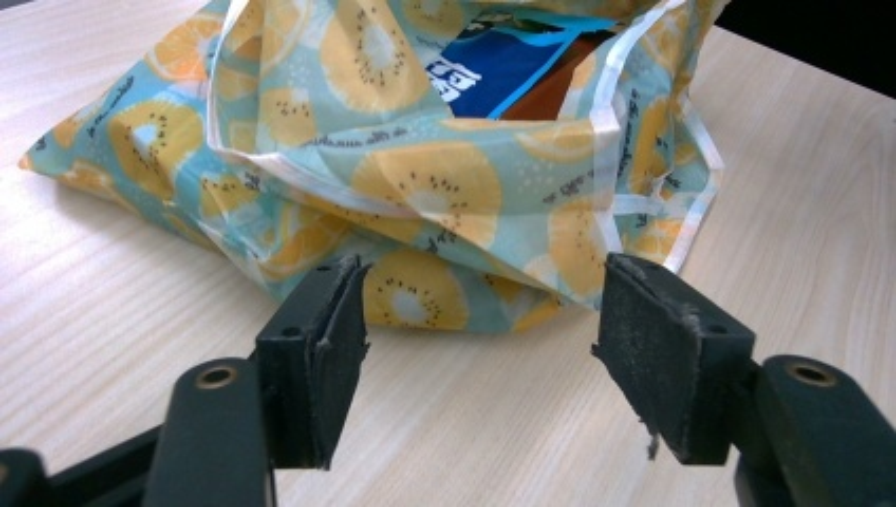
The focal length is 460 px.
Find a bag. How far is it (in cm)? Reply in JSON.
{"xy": [275, 138], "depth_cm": 16.7}
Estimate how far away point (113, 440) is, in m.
0.166
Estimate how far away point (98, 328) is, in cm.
19.1
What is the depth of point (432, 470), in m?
0.173
